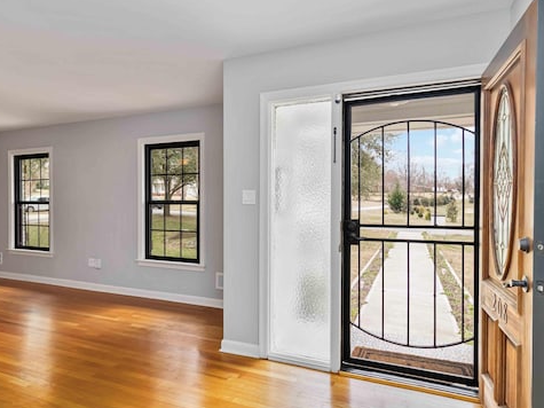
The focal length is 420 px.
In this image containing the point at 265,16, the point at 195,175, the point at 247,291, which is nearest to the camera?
the point at 265,16

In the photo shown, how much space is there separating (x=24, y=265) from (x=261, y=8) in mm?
5797

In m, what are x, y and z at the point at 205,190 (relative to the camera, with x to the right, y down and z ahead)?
(-0.81, -0.16, 5.07)

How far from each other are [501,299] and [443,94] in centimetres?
141

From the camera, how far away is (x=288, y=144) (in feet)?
10.7

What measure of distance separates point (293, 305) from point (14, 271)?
17.6 feet

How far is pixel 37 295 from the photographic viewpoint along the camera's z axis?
17.7 feet

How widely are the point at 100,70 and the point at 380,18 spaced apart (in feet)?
7.93

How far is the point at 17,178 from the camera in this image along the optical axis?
6.58 m

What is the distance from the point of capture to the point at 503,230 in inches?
85.0

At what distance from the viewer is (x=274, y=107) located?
3287 millimetres

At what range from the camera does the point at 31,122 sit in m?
5.89

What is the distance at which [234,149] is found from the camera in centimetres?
343

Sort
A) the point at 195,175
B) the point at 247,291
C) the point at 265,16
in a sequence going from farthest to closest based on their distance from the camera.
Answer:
the point at 195,175
the point at 247,291
the point at 265,16

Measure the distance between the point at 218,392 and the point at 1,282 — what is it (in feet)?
16.9

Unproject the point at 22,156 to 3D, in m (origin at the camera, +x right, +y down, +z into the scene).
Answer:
(-3.96, -0.75, 6.52)

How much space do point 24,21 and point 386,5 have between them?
2286 millimetres

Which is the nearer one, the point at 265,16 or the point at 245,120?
the point at 265,16

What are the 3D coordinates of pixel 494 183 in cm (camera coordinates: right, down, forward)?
(121, -11, 233)

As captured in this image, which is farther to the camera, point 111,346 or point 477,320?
point 111,346

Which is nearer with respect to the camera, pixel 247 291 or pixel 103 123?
pixel 247 291

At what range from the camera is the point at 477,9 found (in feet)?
8.59

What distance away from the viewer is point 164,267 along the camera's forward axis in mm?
5313
